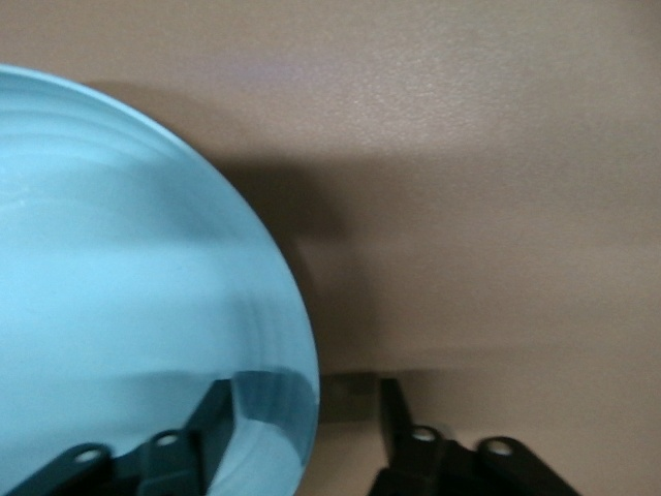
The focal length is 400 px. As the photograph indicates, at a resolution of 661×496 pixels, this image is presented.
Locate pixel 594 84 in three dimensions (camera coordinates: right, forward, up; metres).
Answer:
(0.088, 0.133, 0.055)

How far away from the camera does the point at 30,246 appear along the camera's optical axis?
14.9cm

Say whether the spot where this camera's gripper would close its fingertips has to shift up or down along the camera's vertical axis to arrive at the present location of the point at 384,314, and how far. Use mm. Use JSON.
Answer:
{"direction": "up", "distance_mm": 34}

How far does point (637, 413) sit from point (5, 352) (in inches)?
10.09

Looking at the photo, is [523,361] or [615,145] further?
[523,361]

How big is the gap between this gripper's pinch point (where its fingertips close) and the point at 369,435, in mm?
33

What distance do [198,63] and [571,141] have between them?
131 millimetres

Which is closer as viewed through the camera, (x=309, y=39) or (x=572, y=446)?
(x=309, y=39)

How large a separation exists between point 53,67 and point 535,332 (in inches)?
7.91

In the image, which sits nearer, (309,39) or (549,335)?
(309,39)

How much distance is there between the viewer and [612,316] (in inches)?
5.96

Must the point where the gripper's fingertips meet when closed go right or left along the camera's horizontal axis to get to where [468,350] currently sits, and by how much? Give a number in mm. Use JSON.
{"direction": "right", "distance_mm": 64}

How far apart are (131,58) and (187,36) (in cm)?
2.1

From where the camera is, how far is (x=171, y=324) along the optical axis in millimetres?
155

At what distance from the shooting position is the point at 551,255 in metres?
0.15

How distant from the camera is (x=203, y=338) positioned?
15.5cm

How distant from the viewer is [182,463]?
0.330 ft

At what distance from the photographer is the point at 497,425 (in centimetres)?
16.4

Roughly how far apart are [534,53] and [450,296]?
0.289 feet

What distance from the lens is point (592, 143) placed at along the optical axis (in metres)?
0.14

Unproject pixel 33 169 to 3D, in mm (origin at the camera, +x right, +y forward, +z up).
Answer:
(-107, 142, 29)

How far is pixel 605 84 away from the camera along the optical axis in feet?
0.43

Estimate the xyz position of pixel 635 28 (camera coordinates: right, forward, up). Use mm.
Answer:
(98, 128, 71)

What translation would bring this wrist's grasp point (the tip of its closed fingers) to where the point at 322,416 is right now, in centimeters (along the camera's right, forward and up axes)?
(0.6, 0.4, -1.1)

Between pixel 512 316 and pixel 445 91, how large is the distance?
8.7cm
